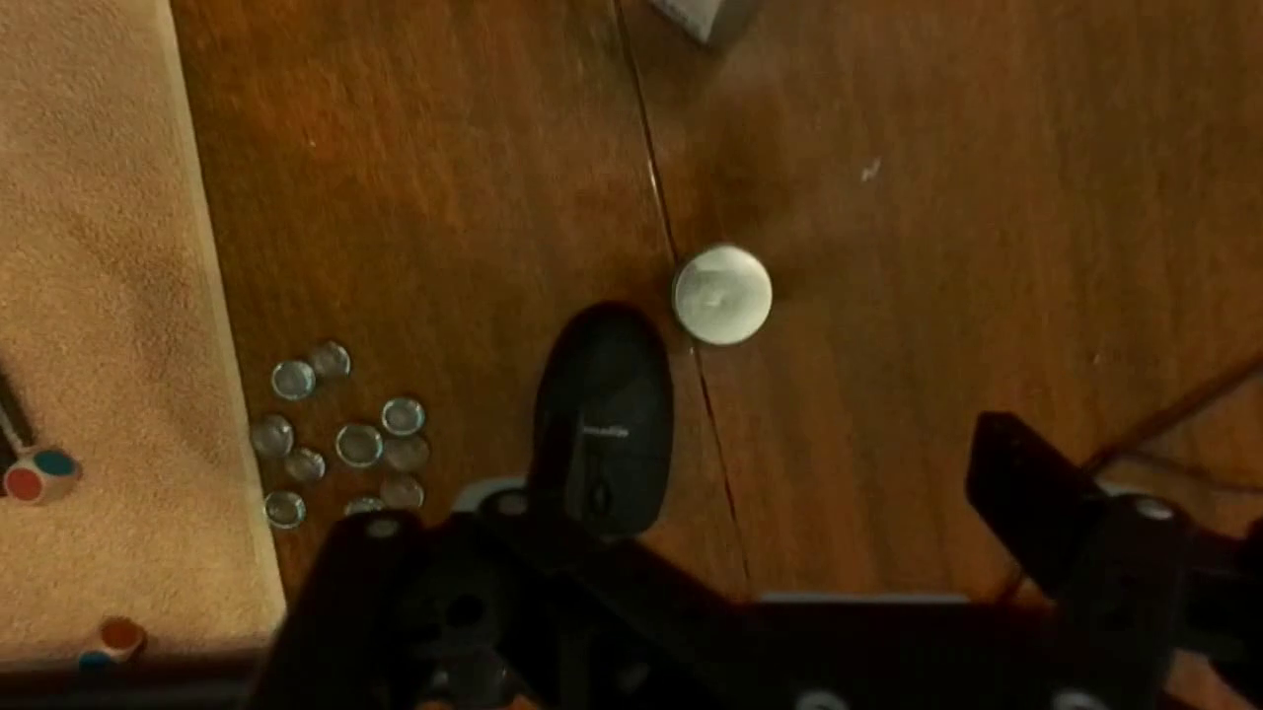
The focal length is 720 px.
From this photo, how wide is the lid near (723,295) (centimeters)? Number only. 4.3
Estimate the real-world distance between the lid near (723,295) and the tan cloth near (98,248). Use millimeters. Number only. 275
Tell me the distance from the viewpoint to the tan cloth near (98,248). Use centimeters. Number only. 31.9
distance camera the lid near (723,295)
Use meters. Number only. 0.310
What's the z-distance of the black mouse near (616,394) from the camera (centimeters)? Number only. 30.1
